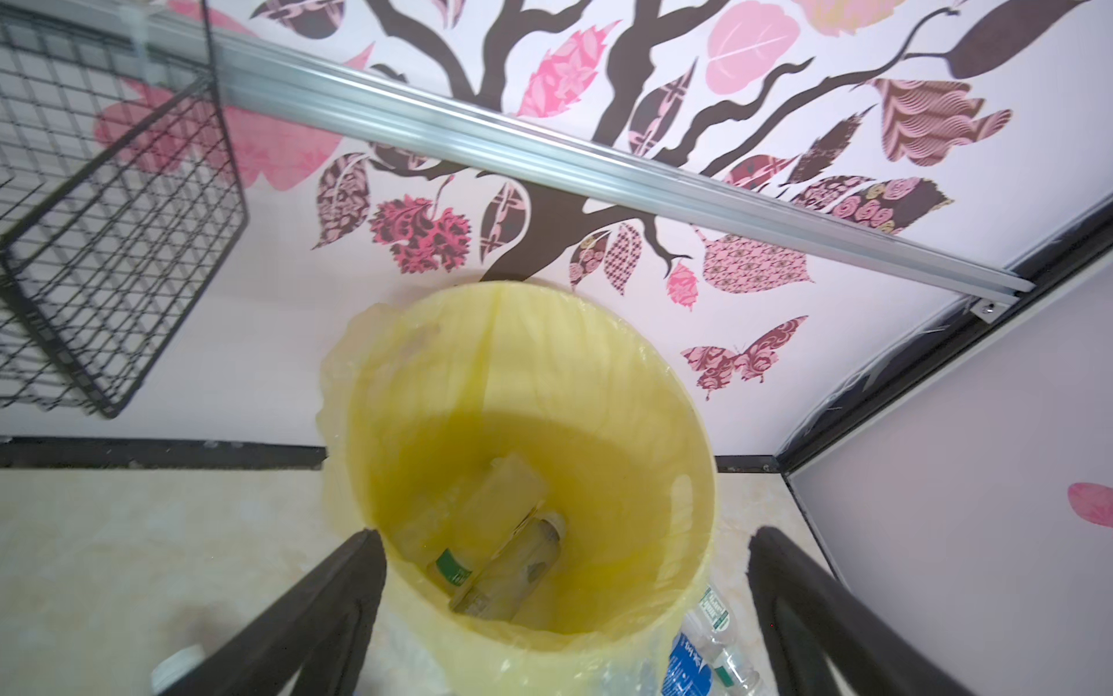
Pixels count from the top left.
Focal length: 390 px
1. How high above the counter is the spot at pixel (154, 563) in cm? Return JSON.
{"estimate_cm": 0.0}
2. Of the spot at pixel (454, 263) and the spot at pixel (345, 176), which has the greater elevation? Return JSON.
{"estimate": "spot at pixel (345, 176)"}
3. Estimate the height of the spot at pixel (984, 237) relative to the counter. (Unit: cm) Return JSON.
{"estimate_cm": 45.2}
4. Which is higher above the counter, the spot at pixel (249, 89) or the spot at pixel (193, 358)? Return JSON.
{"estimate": "spot at pixel (249, 89)"}
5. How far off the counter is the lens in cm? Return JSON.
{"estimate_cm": 51.3}
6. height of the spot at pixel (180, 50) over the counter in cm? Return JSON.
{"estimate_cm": 41.4}
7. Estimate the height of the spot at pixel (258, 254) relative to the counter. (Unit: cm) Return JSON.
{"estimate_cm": 25.6}
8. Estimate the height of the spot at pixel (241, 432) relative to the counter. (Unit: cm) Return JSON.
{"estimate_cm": 0.0}
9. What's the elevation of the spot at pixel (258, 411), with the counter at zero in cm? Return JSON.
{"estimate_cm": 4.4}
